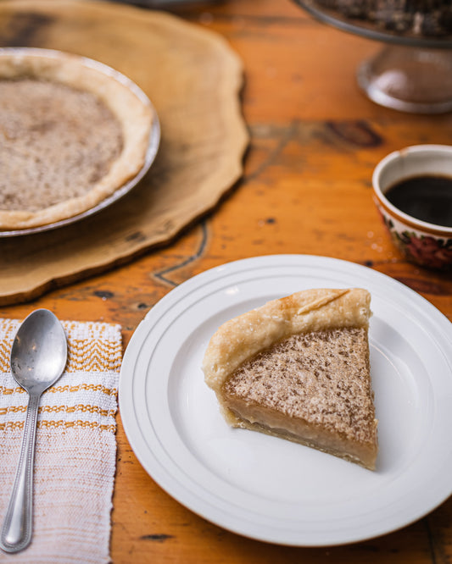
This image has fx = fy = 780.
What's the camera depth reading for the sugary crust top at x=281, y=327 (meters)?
The distance from the camera to the sugary crust top at x=281, y=327 comes out to 0.447 m.
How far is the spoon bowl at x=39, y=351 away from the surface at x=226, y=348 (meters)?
The segment joining the spoon bowl at x=39, y=351 and the surface at x=226, y=348 has a length of 0.114 m.
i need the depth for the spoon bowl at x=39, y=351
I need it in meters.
As far as I can tell, the spoon bowl at x=39, y=351 is 0.459 m from the camera.
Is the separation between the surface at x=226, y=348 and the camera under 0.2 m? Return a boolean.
False
